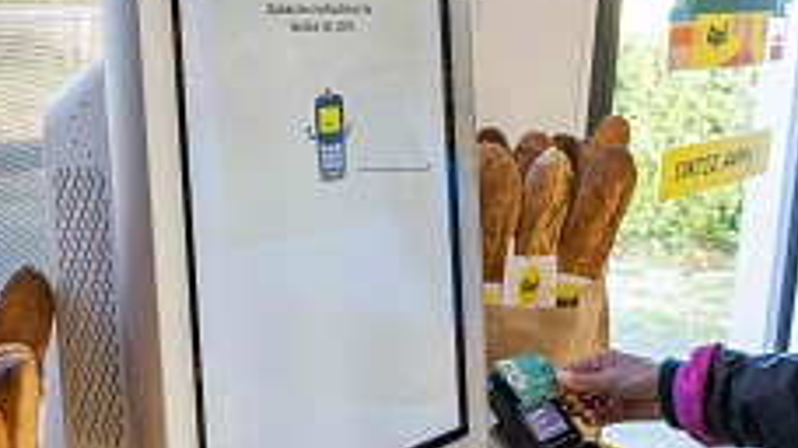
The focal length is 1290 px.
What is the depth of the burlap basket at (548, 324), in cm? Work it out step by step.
Endpoints: (485, 343), (609, 319)
True size ≈ 11.6 cm
Size in pixels = √((609 - 485)² + (343 - 319)²) = 126 px
Distance = focal length × true size / size in pixels = 1290 × 11.6 / 126 = 118.8 cm
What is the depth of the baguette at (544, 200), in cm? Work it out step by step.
Endpoints: (553, 144), (536, 256)
True size ≈ 10.5 cm
Size in pixels = √((553 - 536)² + (256 - 144)²) = 113 px
Distance = focal length × true size / size in pixels = 1290 × 10.5 / 113 = 119.9 cm
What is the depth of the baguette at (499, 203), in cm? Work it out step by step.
Endpoints: (494, 141), (499, 282)
True size ≈ 12.6 cm
Size in pixels = √((499 - 494)² + (282 - 141)²) = 141 px
Distance = focal length × true size / size in pixels = 1290 × 12.6 / 141 = 115.3 cm
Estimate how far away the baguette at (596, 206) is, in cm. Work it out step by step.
Endpoints: (619, 146), (576, 276)
True size ≈ 13.1 cm
Size in pixels = √((619 - 576)² + (276 - 146)²) = 137 px
Distance = focal length × true size / size in pixels = 1290 × 13.1 / 137 = 123.4 cm
